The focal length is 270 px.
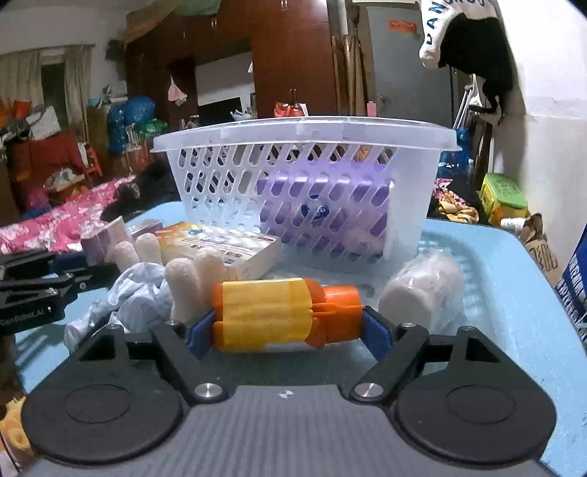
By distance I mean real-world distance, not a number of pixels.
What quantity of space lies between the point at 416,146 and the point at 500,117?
1.339 metres

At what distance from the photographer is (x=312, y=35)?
72.97 inches

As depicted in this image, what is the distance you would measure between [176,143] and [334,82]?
2276 mm

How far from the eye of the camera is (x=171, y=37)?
218.8 centimetres

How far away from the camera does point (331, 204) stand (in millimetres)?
208

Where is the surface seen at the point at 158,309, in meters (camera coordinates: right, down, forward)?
(-0.079, 0.038, 0.147)

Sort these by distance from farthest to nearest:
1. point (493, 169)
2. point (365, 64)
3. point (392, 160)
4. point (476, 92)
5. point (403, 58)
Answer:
point (365, 64)
point (403, 58)
point (493, 169)
point (476, 92)
point (392, 160)

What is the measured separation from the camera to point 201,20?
2013mm

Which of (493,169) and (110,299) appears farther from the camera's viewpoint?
(493,169)

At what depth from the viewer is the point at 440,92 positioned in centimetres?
197.8

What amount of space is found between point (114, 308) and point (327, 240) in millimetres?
170

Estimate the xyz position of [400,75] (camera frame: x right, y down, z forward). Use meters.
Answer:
(1.013, -1.580, 2.022)

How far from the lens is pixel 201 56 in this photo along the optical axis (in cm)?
238.4

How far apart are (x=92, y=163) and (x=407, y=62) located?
3641mm

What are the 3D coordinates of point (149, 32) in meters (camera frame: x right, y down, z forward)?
(-1.721, -2.588, 2.196)

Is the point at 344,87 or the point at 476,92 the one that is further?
the point at 344,87

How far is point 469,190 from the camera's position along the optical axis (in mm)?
976

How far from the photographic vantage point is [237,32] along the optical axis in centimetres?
200.9

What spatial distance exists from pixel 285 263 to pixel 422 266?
0.131m

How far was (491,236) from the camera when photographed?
0.917 feet

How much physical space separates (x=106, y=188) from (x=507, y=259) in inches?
89.86

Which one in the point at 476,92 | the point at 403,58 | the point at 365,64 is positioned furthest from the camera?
the point at 365,64

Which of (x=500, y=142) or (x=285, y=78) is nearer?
(x=500, y=142)
